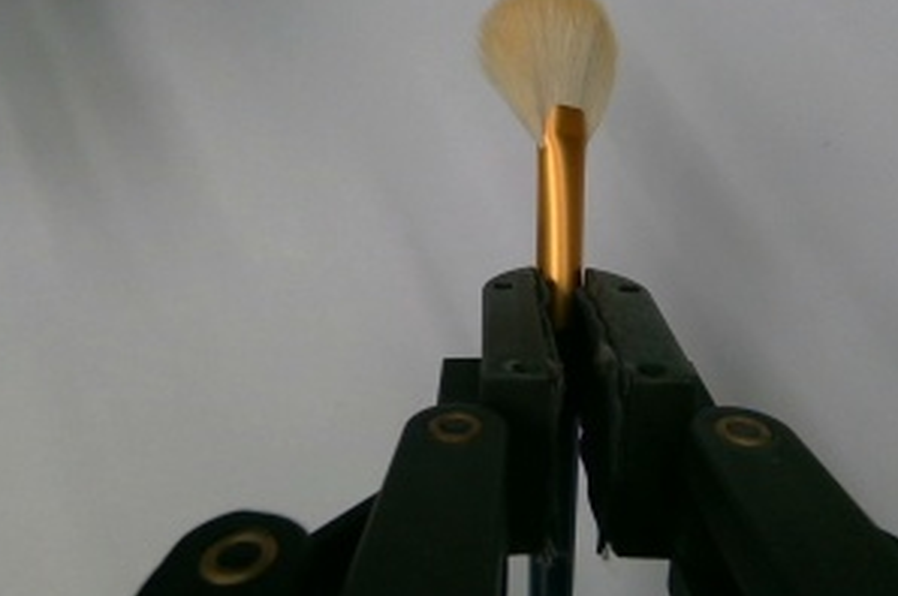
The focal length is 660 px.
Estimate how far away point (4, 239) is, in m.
0.19
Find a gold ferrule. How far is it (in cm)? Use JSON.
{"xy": [562, 149], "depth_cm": 8.7}
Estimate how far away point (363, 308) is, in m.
0.18
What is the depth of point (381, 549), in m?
0.05
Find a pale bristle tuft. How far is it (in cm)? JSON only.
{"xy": [549, 46], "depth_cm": 8.9}
